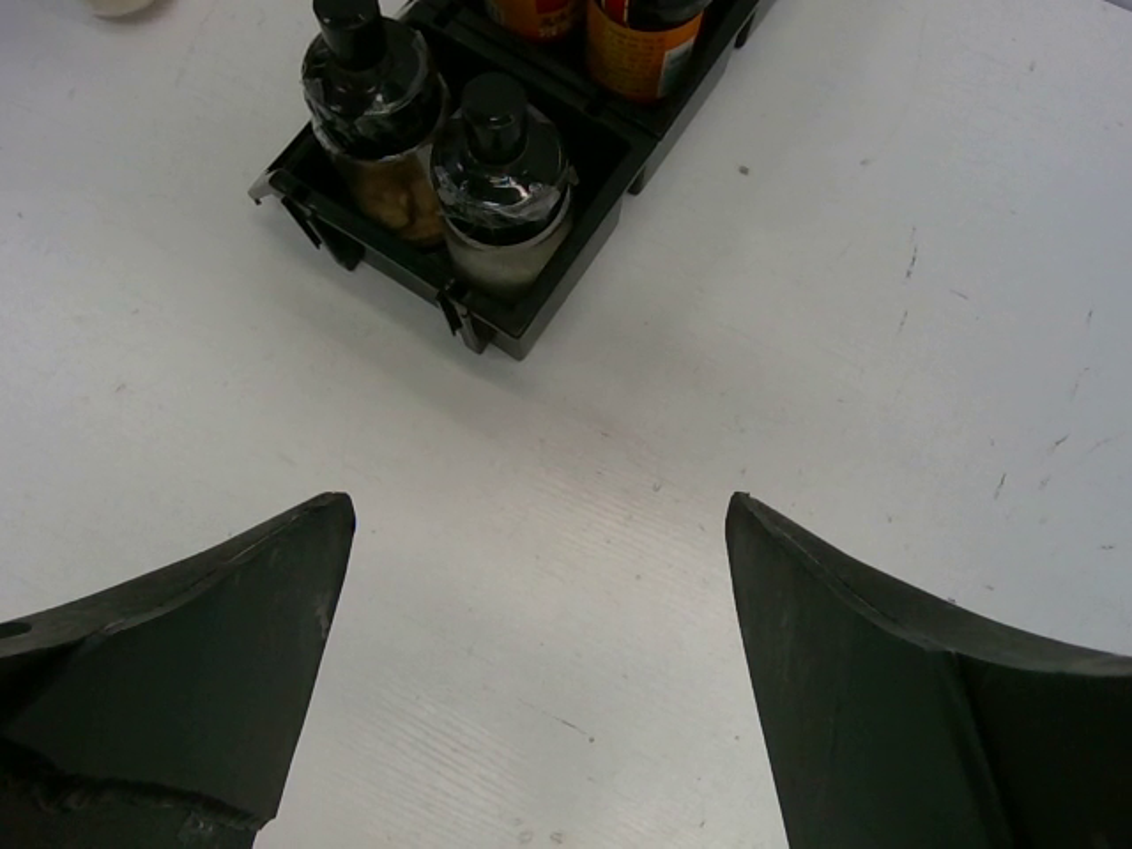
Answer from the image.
nearest to cam (the black tray located at [619, 140]|the dark cap located at [492, 105]):
The dark cap
width (the dark cap located at [492, 105]):
2 cm
the grey-lidded bottle located at [504, 177]_width:
6 cm
true distance the grey-lidded bottle located at [504, 177] to the dark cap located at [492, 105]:
3 cm
